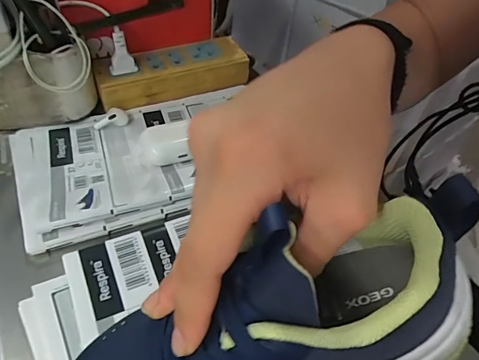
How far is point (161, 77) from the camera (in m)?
0.404
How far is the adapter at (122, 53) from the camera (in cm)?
38.1
